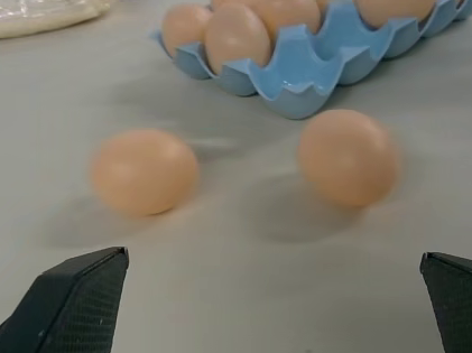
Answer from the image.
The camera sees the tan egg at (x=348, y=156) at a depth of 0.176 meters.
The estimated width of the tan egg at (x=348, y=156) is 0.046 meters.
